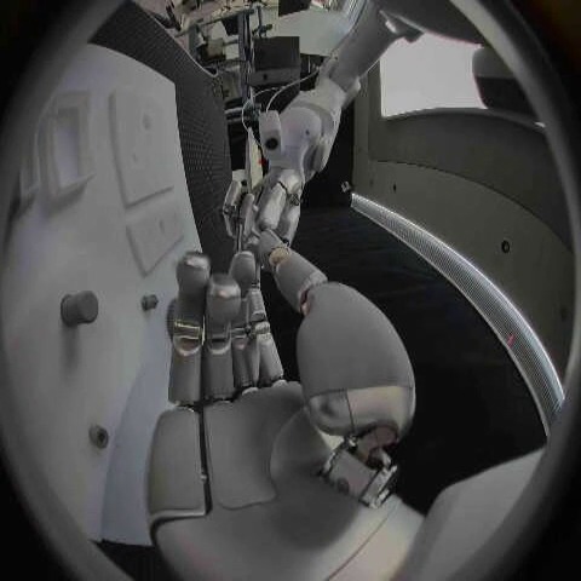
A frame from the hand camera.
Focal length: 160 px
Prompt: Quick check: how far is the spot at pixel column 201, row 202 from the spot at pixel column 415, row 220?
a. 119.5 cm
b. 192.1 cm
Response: b

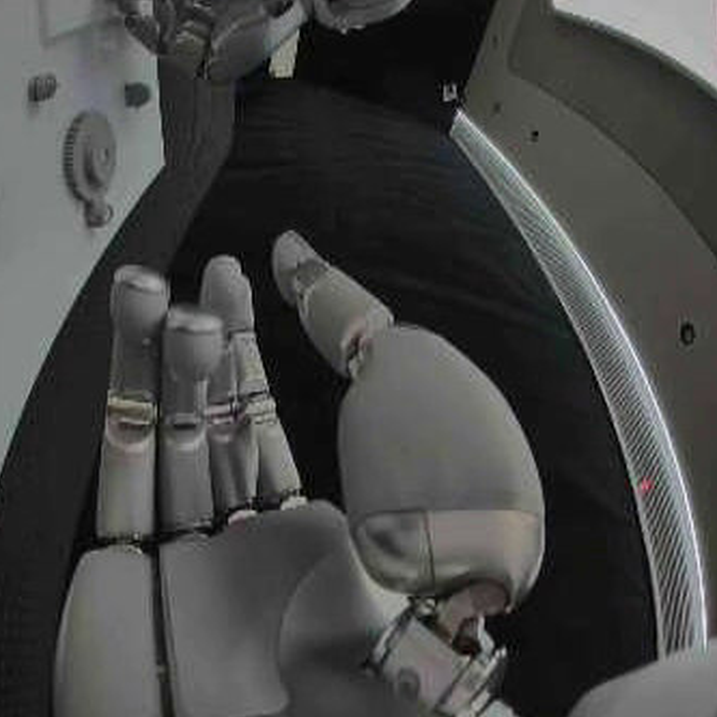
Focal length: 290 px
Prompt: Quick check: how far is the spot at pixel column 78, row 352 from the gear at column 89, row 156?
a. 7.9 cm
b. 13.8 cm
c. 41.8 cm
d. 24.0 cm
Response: b

